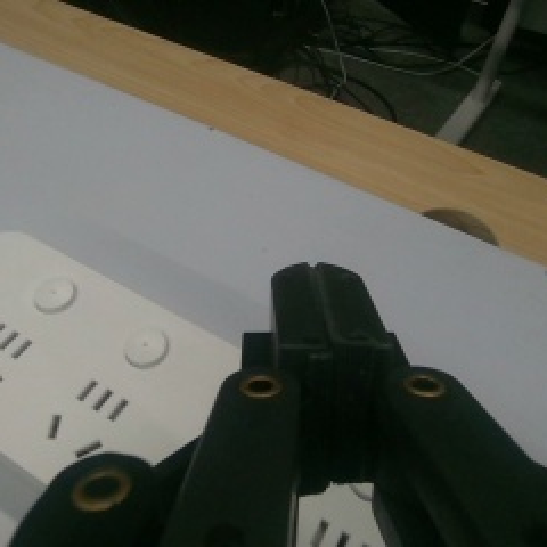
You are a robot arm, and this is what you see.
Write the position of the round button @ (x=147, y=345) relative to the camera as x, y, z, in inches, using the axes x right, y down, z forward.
(-1.5, 1.0, 6.6)
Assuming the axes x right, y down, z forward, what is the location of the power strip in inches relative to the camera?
(-2.5, 1.3, 6.4)
